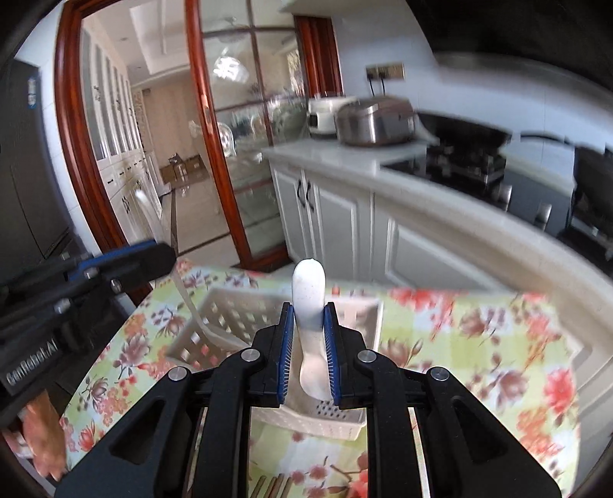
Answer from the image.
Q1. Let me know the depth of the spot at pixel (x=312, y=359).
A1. It's about 12.7 centimeters away.

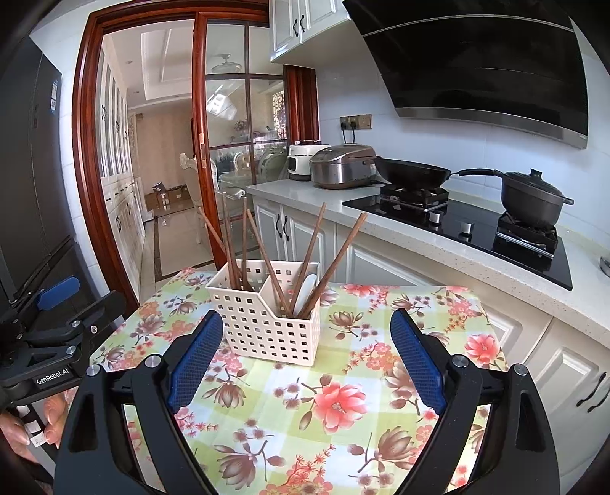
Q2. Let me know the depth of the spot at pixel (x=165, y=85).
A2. It's about 306.5 centimeters away.

